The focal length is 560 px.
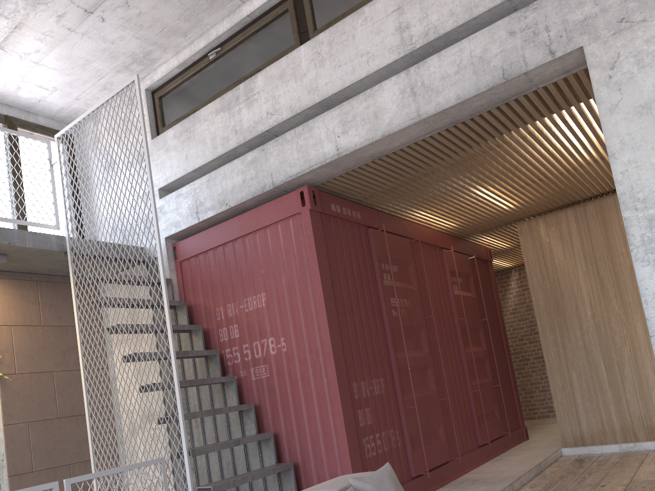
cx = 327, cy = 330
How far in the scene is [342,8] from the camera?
4.88 meters

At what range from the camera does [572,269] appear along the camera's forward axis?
7351mm

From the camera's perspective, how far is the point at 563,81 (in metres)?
4.10

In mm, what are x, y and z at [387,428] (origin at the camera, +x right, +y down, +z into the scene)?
(592, 968, 5497)

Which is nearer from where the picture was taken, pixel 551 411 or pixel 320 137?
pixel 320 137

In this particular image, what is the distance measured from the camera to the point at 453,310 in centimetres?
740

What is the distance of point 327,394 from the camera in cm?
500

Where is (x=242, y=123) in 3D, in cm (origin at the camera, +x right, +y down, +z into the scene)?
(-82, -200, 543)

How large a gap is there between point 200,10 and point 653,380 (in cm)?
652

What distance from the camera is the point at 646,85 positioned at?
11.3 feet

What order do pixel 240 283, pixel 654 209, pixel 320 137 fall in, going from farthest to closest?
pixel 240 283 > pixel 320 137 > pixel 654 209

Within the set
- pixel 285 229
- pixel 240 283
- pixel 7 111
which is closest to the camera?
pixel 285 229

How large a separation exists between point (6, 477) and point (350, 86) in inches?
193

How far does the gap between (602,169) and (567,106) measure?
6.74ft

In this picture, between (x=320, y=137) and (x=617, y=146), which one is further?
(x=320, y=137)

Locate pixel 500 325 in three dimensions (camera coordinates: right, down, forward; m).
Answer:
(2.73, -0.07, 8.84)

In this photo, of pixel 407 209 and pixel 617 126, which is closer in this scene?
pixel 617 126

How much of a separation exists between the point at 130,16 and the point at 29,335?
132 inches

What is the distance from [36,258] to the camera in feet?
18.4

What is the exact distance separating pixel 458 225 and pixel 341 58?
3401 mm

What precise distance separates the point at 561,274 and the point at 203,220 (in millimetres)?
4698

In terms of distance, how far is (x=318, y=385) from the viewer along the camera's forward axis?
5.05 metres

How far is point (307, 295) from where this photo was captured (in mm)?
5124
